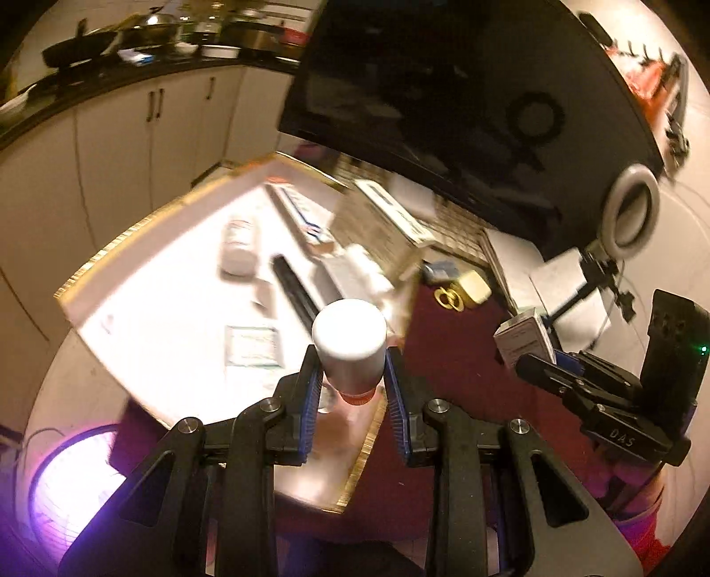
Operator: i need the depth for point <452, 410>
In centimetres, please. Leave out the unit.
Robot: 7.4
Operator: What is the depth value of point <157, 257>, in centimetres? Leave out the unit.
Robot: 19.3
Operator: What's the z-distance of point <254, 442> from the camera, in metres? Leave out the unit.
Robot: 0.062
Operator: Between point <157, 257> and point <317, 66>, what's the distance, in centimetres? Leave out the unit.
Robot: 31.3
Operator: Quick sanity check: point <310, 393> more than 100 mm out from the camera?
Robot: No.
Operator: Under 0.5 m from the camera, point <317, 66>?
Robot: Yes.
